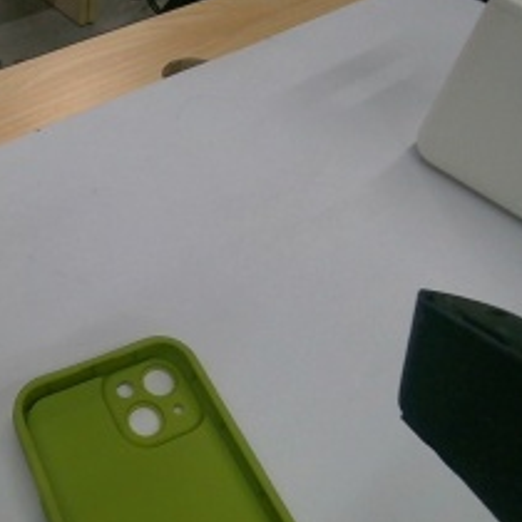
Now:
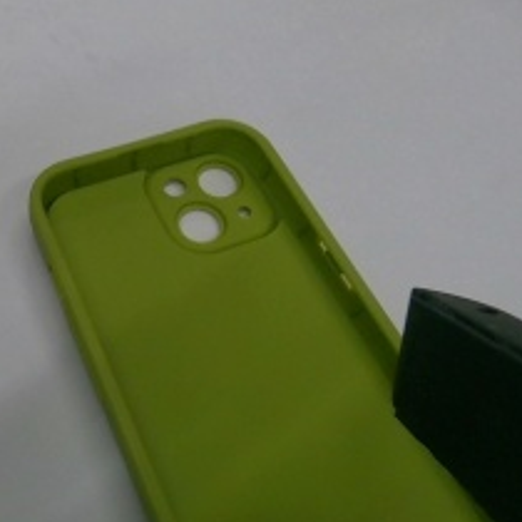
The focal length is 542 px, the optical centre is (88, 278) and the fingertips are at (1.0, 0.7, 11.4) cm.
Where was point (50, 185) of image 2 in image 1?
[29, 395]
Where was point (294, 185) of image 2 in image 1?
[212, 389]
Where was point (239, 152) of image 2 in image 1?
[174, 358]
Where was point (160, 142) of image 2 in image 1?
[113, 357]
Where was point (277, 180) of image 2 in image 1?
[200, 383]
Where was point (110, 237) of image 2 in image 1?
[75, 435]
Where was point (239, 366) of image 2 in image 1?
out of view
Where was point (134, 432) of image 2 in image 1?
out of view
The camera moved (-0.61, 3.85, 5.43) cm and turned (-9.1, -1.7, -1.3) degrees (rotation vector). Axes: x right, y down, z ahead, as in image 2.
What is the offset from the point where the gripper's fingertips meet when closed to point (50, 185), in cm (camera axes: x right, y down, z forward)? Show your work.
Same point in image 1: (29, 395)
Lens distortion: small
With the camera's turn undone = (29, 395) rotated by (9.1, 1.7, 1.3) degrees = (45, 306)
Disparity in y = 306 - 185 = 121 px
Pixels from centre = 306 - 278 = 28 px
Depth = (focal length · move down - pixels from centre · move ahead) / disparity = (542 · 3.85 - 28 · 5.43) / 121 = (2086.7 - 152.04) / 121 = 1934.66 / 121 = 16.0 cm
Right of the camera = (x - centre x) · depth / focal length = (50 - 88) · 16.0 / 542 = -1.1 cm
Down from the camera = (y - centre y) · depth / focal length = (185 - 278) · 16.0 / 542 = -2.7 cm
From the fingertips = (right, down, depth) - fingertips = (-1.1, -2.7, 16.0) - (1.0, 0.7, 11.4) = (-2.1, -3.4, 4.6) cm
Between the fingers? no
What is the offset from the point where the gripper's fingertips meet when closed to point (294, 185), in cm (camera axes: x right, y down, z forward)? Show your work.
Same point in image 1: (212, 389)
Lens distortion: small
With the camera's turn undone = (212, 389) rotated by (9.1, 1.7, 1.3) degrees = (225, 305)
Disparity in y = 305 - 185 = 120 px
Pixels from centre = 305 - 278 = 27 px
Depth = (focal length · move down - pixels from centre · move ahead) / disparity = (542 · 3.85 - 27 · 5.43) / 120 = (2086.7 - 146.61) / 120 = 1940.09 / 120 = 16.2 cm
Right of the camera = (x - centre x) · depth / focal length = (294 - 88) · 16.2 / 542 = 6.2 cm
Down from the camera = (y - centre y) · depth / focal length = (185 - 278) · 16.2 / 542 = -2.8 cm
From the fingertips = (right, down, depth) - fingertips = (6.2, -2.8, 16.2) - (1.0, 0.7, 11.4) = (5.2, -3.5, 4.8) cm
Between the fingers? no
